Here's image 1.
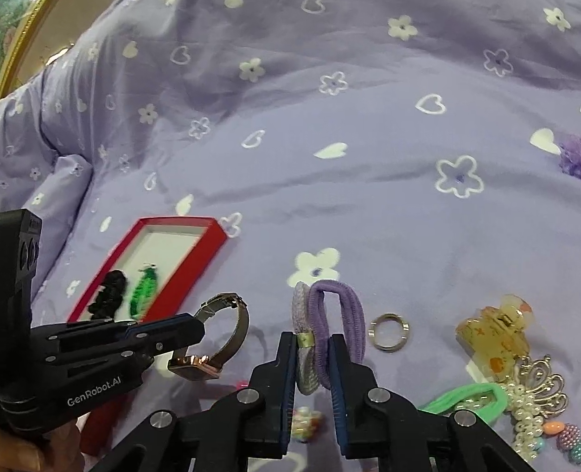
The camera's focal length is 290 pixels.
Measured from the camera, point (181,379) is 0.20 m away.
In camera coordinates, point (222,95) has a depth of 0.44 m.
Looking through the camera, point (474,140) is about 0.24 m away.
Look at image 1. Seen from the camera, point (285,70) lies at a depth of 0.40 m.
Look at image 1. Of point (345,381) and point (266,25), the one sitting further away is point (266,25).
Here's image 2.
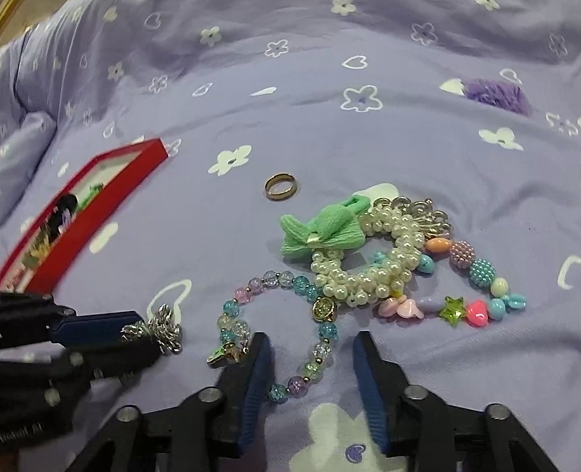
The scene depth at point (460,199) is 0.16 m.
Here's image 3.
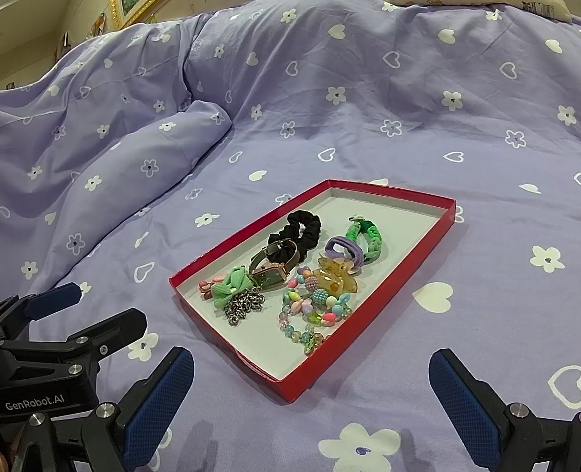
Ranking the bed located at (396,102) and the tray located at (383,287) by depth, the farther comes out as the bed.
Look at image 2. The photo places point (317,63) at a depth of 0.37 m.
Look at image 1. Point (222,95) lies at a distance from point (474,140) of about 0.39 m.
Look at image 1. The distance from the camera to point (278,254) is 0.25 m.
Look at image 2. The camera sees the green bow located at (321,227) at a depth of 0.14 m.
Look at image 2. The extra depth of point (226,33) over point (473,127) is 0.22 m.
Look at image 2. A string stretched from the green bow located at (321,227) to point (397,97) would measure 0.20 m.
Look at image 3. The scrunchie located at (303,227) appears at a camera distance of 0.37 m.
